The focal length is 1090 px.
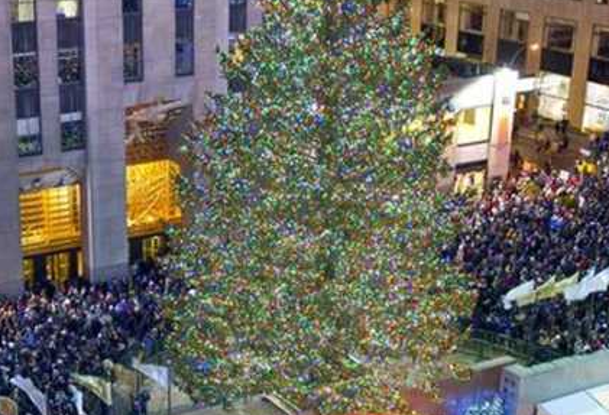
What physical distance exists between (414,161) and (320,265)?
3118 mm

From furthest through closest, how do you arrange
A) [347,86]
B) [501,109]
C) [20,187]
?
[501,109] > [20,187] > [347,86]

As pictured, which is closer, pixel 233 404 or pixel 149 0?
pixel 233 404

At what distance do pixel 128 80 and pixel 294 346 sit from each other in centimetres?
1828

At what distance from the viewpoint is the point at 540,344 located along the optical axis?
1231 inches

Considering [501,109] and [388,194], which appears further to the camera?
[501,109]

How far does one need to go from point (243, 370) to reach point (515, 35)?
49317mm

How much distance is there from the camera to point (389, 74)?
77.0ft

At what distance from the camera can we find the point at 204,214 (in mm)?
24494

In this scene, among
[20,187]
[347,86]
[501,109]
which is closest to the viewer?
[347,86]

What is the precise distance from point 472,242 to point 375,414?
13.0 metres

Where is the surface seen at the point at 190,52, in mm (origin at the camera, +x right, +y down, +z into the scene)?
(-4293, -5812, 40816)

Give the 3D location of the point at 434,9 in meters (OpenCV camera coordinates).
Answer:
(8.93, -13.60, 74.89)

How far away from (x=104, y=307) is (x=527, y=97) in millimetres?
43101

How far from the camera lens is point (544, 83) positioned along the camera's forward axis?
67983mm

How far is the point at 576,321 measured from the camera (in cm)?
3246

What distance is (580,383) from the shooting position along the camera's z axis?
1192 inches

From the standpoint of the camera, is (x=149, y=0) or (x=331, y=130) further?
(x=149, y=0)

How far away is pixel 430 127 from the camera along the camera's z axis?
954 inches

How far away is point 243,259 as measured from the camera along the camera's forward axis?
23993mm

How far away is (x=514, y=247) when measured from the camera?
1483 inches

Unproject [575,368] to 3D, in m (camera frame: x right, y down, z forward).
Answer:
(7.41, 4.40, 29.97)

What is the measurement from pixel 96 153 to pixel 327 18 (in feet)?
58.8
